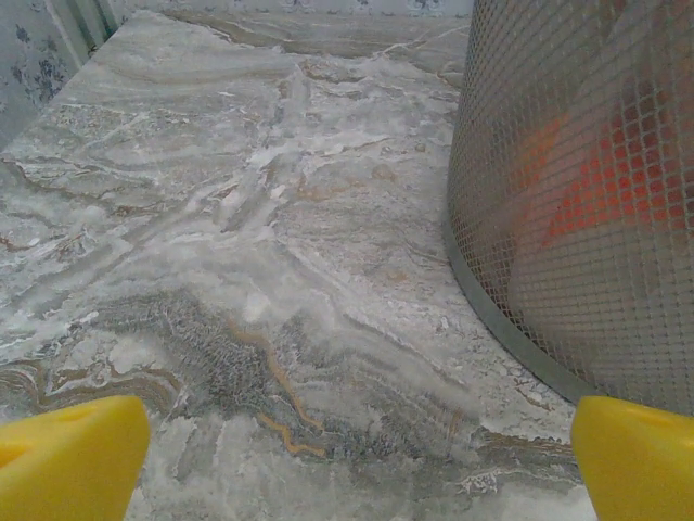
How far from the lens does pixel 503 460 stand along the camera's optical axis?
149 millimetres

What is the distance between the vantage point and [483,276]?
17.1cm

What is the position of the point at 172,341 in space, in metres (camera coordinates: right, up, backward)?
(-0.076, -0.034, -0.178)

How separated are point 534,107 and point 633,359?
0.258ft

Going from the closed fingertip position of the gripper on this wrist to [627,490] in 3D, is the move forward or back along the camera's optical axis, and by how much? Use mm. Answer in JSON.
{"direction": "back", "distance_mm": 17}

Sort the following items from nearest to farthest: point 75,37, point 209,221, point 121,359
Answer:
1. point 121,359
2. point 209,221
3. point 75,37

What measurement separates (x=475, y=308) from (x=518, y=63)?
10.1cm

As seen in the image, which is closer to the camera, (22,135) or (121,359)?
(121,359)

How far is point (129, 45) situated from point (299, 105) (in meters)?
0.177

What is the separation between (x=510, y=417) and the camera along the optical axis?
0.158 metres

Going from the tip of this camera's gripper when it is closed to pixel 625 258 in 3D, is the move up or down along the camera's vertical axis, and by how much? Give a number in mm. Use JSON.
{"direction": "up", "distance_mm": 36}

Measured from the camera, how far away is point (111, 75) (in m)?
0.320

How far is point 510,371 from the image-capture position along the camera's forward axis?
0.169m

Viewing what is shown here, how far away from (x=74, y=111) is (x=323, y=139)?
17.7 cm

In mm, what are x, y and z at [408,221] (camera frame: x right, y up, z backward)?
(29, 20, -222)

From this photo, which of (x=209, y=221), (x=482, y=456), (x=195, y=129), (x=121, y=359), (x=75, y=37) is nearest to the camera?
(x=482, y=456)

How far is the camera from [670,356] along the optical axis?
4.47 inches

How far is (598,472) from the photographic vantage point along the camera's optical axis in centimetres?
8.4

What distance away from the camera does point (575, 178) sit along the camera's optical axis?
112mm

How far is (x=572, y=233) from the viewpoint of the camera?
119mm

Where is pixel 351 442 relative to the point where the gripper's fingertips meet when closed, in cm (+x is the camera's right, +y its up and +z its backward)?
(-0.1, -3.0, -6.0)

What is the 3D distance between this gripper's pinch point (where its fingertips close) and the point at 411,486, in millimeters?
68

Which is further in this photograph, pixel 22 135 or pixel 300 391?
pixel 22 135

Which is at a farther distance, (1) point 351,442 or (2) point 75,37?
(2) point 75,37

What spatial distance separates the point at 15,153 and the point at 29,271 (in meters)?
0.108

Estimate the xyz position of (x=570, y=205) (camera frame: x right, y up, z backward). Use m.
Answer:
(0.060, 0.015, -0.116)

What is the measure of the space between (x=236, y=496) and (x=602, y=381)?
128 millimetres
